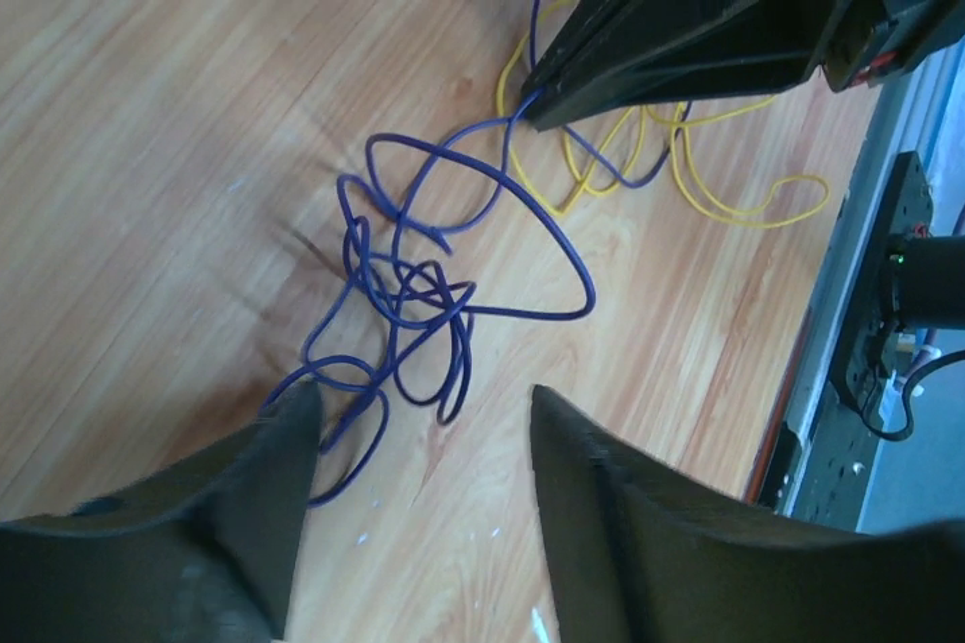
from the fingertips, is the small white scrap at column 535, row 616 under 8.5 centimetres away
Options: Yes | No
No
